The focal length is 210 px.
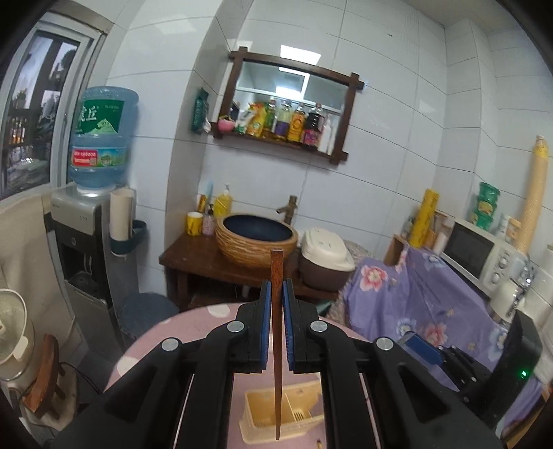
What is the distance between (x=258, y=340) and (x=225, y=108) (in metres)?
1.21

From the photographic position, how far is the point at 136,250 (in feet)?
2.82

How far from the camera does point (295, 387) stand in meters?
0.28

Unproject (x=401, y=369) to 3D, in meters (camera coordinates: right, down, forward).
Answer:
(0.043, 0.047, 0.052)

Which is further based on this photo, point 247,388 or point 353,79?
point 353,79

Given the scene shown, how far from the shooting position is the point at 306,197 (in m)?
1.21

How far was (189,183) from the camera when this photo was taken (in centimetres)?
101.1

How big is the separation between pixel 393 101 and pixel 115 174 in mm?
1526

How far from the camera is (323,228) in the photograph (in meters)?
1.27

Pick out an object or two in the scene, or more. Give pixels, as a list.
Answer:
- cream plastic utensil holder [283,414]
- brown wooden chopstick [276,345]

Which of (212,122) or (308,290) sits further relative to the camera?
(212,122)

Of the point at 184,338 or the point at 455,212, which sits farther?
the point at 455,212

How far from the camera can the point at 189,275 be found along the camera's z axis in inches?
34.48

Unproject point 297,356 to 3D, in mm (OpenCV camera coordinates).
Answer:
(7, 45, 68)

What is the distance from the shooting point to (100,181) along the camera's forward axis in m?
0.57

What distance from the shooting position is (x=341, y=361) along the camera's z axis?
2.29 inches

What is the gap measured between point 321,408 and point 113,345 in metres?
1.00

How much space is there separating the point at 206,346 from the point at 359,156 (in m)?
1.27
